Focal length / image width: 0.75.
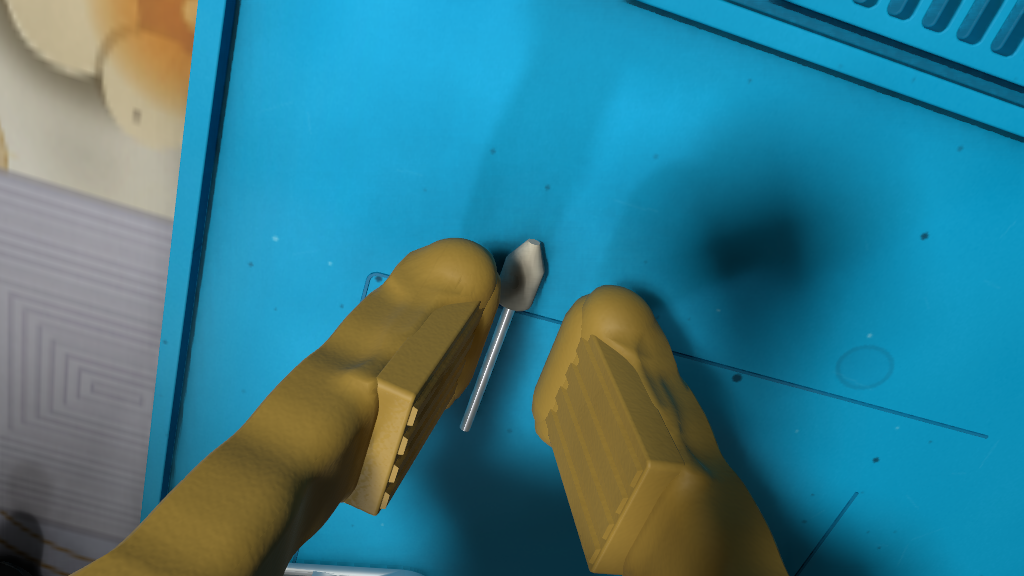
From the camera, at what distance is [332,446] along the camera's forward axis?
8.7cm

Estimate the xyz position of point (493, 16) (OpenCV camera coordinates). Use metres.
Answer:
(-0.003, -0.047, 0.133)

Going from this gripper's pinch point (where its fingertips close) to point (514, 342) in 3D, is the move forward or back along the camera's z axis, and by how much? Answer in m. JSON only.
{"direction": "forward", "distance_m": 0.029}

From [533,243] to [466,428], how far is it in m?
0.05

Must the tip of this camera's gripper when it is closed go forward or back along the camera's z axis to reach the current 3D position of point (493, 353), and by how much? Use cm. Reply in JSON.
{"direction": "forward", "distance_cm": 2.5}

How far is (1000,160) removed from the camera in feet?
0.46

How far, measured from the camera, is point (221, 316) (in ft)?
0.54

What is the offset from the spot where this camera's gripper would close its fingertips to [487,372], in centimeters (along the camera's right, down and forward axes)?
(-0.6, 1.0, 2.7)

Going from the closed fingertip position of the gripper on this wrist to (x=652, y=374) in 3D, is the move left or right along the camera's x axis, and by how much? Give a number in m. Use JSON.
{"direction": "right", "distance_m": 0.020}

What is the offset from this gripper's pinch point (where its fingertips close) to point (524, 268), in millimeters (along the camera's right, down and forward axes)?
(1, -12, 12)

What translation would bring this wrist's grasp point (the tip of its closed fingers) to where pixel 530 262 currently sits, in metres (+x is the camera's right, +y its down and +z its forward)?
(0.002, -0.013, 0.012)

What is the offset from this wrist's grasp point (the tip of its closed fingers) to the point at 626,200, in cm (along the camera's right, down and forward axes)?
(2.1, -2.5, 1.3)

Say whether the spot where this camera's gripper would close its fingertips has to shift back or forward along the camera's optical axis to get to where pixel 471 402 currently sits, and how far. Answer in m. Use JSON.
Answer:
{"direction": "forward", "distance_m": 0.031}

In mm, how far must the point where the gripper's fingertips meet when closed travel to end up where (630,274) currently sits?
32

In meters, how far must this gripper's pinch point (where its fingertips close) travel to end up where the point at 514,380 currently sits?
0.04

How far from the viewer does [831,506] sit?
0.599 ft

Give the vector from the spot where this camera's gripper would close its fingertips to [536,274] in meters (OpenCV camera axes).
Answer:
(0.004, -0.010, 0.013)

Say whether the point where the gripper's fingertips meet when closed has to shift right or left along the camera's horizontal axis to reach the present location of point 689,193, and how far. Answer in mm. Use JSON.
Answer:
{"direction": "right", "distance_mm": 33}
